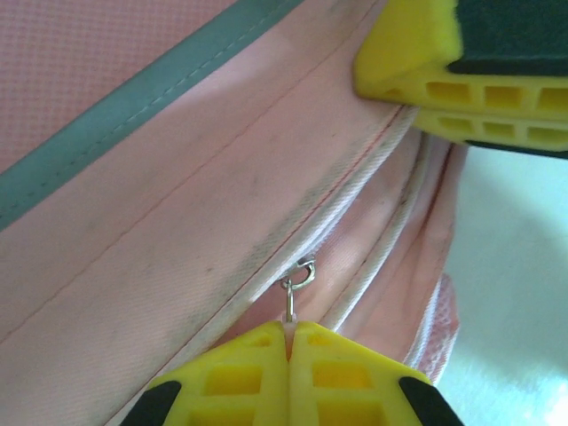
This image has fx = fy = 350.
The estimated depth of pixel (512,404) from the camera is 23.2 cm.
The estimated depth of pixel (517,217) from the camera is 25.5 cm.
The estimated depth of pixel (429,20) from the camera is 8.0 cm.
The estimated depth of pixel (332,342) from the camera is 7.9 cm.
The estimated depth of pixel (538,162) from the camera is 27.0 cm.
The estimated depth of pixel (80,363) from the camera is 8.4 cm.
